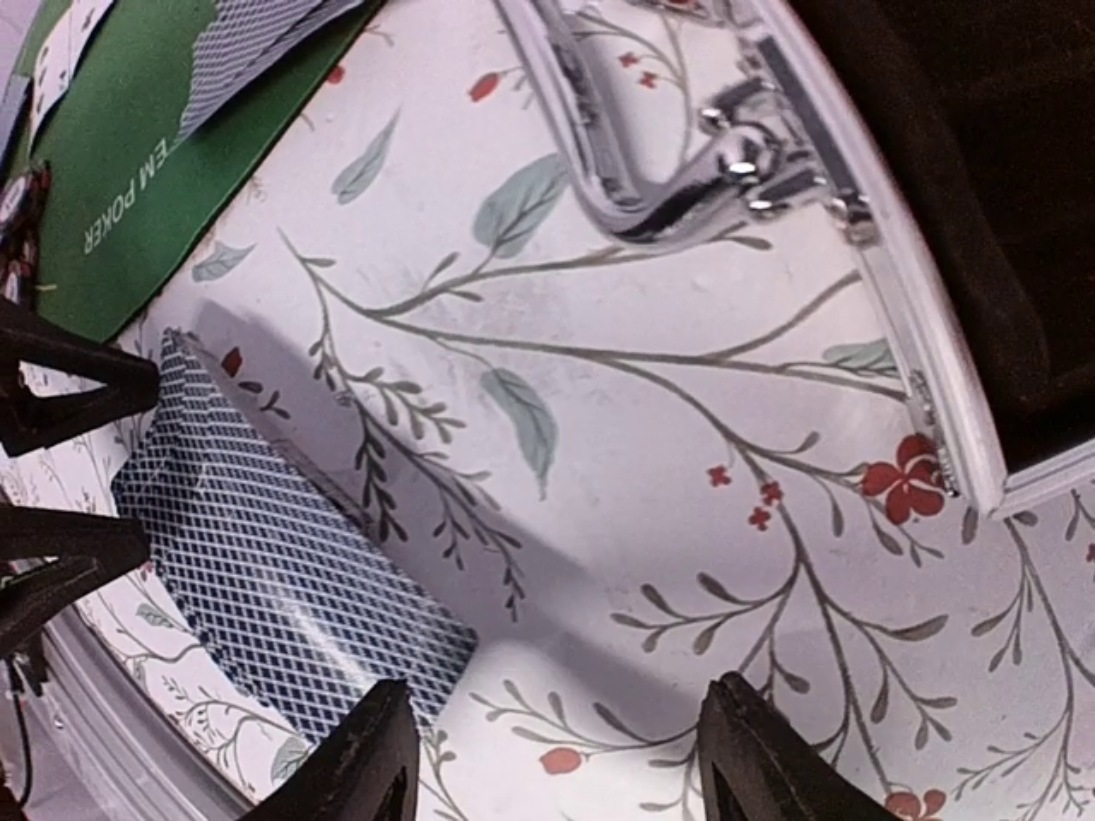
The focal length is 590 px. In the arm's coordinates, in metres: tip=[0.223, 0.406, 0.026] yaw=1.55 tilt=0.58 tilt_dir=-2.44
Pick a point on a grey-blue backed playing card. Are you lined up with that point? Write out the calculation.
Grey-blue backed playing card: at (301, 611)
Spot straight below the gripper: (592, 667)
Error right in the picture ~ -0.061 m
Error up in the picture ~ 0.008 m
Picture right, in the arm's axes = (cos(yaw), sin(yaw)) = (cos(1.55), sin(1.55)) = (0.021, 1.000)
Picture up, in the arm's axes = (-sin(yaw), cos(yaw)) = (-1.000, 0.021)
Move = error right * picture right + error up * picture up = -0.061 * (0.021, 1.000) + 0.008 * (-1.000, 0.021) = (-0.009, -0.061) m
Target = tip + move = (0.223, 0.406) + (-0.009, -0.061) = (0.214, 0.345) m
Length of the move = sqrt((-0.009)**2 + (-0.061)**2) = 0.062 m
Lined up (within 0.02 m)? 0.062 >= 0.02, so no
